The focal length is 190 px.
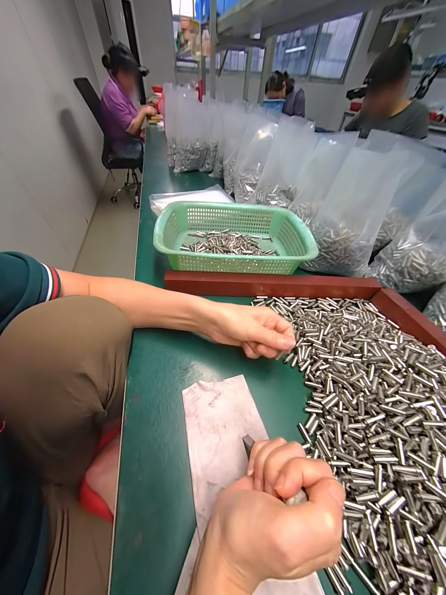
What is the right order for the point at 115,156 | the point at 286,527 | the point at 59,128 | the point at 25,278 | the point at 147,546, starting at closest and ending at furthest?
the point at 286,527 → the point at 147,546 → the point at 25,278 → the point at 59,128 → the point at 115,156

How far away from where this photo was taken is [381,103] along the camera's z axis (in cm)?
94.2

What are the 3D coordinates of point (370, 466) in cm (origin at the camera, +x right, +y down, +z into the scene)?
(14.2, 16.4, 18.5)

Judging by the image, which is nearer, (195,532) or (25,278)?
(195,532)

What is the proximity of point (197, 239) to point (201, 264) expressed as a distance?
0.15 metres

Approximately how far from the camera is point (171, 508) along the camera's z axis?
17.6 centimetres

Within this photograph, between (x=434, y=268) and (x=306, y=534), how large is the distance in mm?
426

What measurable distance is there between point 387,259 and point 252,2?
0.95 metres

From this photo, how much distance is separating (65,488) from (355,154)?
2.341ft

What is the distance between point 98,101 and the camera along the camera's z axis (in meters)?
1.48

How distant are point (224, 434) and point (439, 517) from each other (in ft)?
0.62

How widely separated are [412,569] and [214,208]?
55.3cm

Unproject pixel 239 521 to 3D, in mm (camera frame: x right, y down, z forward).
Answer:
(10, 141, 120)

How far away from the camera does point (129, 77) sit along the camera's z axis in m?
1.66

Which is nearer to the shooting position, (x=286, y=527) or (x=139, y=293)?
(x=286, y=527)

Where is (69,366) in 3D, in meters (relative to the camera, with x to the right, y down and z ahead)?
(-0.143, 0.065, 0.178)

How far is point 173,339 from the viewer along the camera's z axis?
0.29 metres

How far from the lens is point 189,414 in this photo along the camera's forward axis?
223 millimetres

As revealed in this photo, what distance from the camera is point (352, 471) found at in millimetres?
185

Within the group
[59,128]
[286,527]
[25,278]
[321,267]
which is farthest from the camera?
[59,128]

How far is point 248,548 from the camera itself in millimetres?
112

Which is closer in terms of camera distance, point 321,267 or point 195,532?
point 195,532

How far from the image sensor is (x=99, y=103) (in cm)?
147.7
